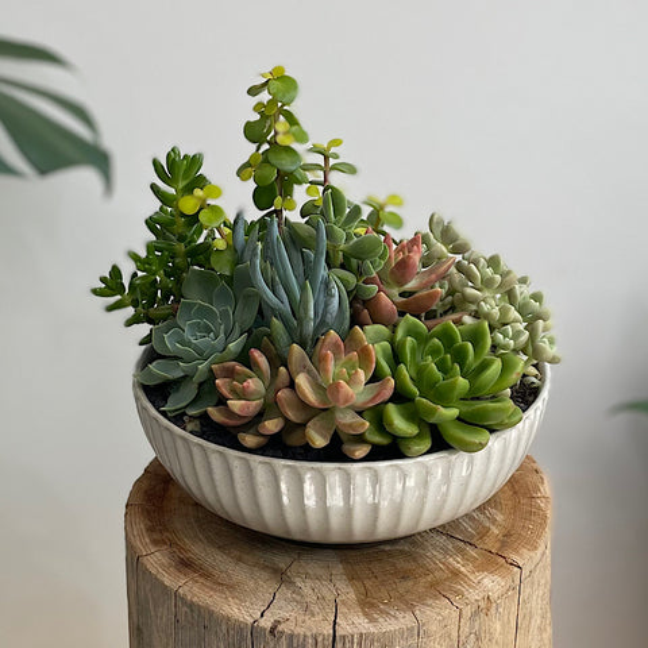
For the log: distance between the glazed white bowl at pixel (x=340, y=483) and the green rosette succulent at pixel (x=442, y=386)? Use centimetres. About 8.7 centimetres.
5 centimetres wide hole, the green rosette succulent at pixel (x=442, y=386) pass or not No.
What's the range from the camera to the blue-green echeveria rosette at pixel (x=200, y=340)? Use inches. About 37.5 inches.
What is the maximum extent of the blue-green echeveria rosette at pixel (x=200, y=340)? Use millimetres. About 93 millimetres.
